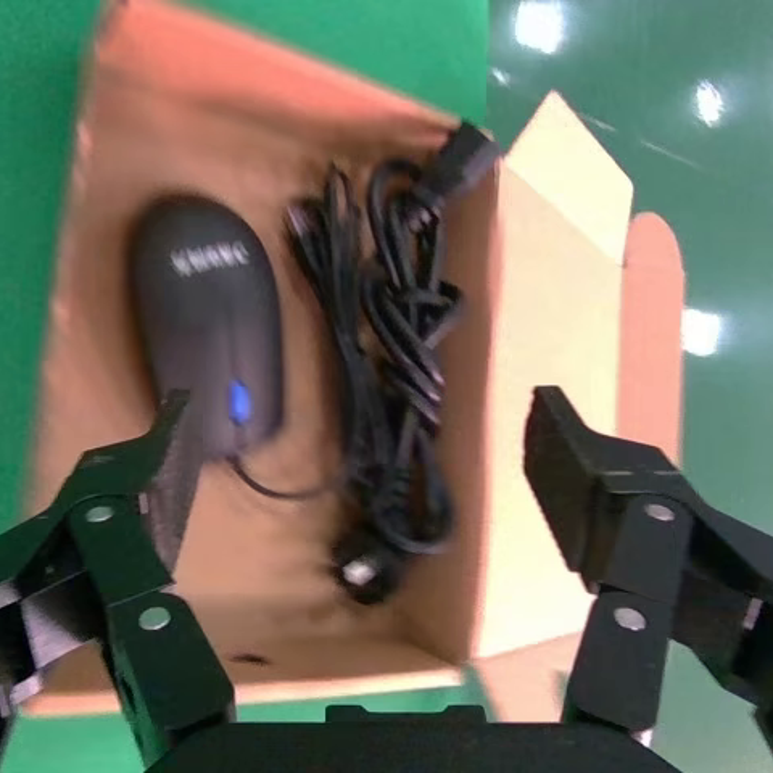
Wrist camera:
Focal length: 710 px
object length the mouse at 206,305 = 10.7cm.
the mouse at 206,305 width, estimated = 5.5cm.
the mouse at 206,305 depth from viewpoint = 26.8cm.
